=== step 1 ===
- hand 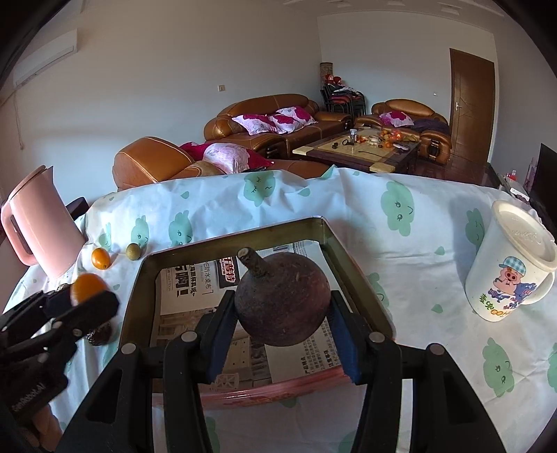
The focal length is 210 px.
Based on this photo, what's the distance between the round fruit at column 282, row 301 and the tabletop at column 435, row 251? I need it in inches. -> Straight-line distance, the round fruit at column 282, row 301 to the tabletop at column 435, row 251: 8.6 in.
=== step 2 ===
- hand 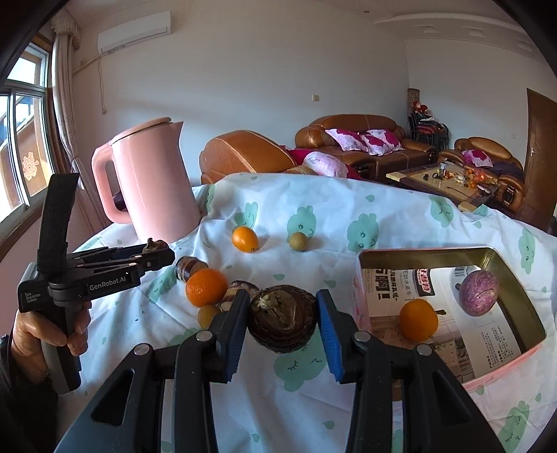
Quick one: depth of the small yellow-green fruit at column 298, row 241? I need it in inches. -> In camera coordinates, the small yellow-green fruit at column 298, row 241 has a depth of 11.0 in.
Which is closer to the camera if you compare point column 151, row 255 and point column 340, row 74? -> Point column 151, row 255 and point column 340, row 74 differ in depth, and the closer of them is point column 151, row 255.
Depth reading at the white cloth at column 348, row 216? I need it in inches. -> The camera is separated from the white cloth at column 348, row 216 by 11.2 in.
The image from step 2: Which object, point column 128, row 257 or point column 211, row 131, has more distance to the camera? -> Out of point column 128, row 257 and point column 211, row 131, the one further from the camera is point column 211, row 131.
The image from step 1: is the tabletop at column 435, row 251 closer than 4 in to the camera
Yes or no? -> no
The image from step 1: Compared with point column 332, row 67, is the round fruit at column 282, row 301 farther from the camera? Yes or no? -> no
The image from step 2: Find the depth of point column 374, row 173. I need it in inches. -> The image puts point column 374, row 173 at a depth of 80.1 in.
